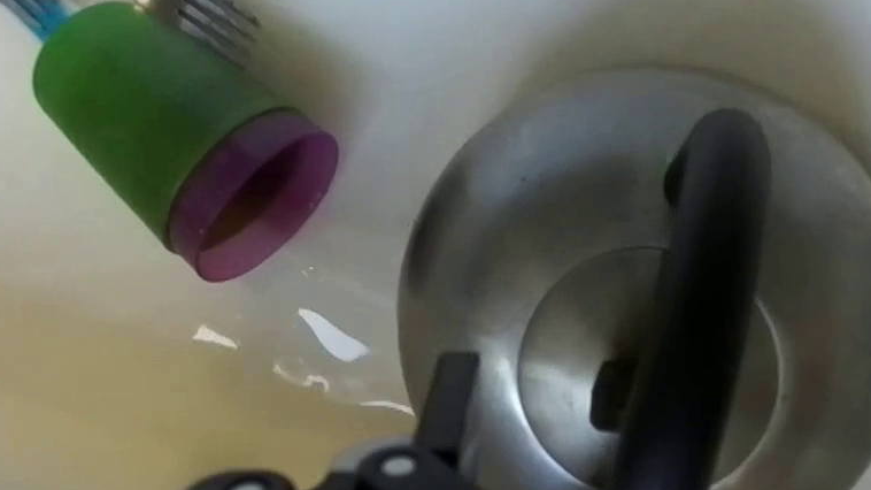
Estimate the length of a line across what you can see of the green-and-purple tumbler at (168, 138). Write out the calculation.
Real size ≈ 6.7 cm
Opposite edges: (118, 194), (234, 66)
Size in the image = √((234 - 118)² + (194 - 66)²) = 173 px
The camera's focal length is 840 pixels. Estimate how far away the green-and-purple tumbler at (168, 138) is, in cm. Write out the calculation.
Distance from the camera = focal length × real size / size in the image = 840 × 6.7 / 173 = 32.5 cm
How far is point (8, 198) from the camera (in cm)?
39.9
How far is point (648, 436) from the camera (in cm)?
15.0
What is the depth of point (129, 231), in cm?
39.7
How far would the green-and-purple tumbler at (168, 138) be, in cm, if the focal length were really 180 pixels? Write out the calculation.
Distance from the camera = focal length × real size / size in the image = 180 × 6.7 / 173 = 7.0 cm
